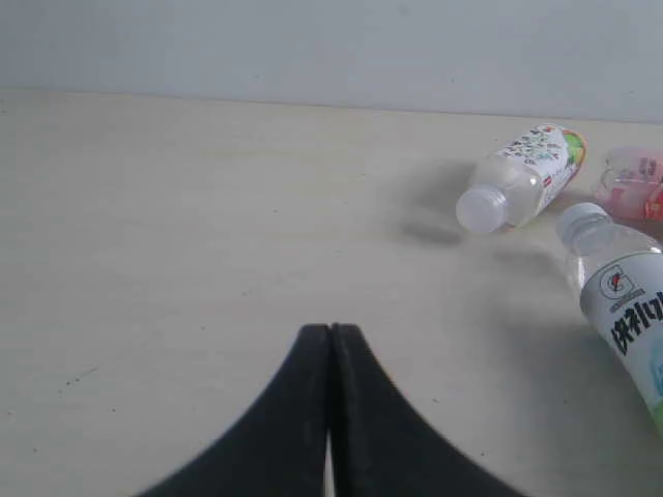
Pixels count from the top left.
Teleop check — nudging the hand 40 cm forward, would it still be short of the green-lime bottle located at (622, 300)?

no

After going 60 cm forward, am I still short of the patterned bottle located at (523, 174)?

no

Based on this wrist cam shot, is the green-lime bottle located at (622, 300) left of where the TCP is now?

no

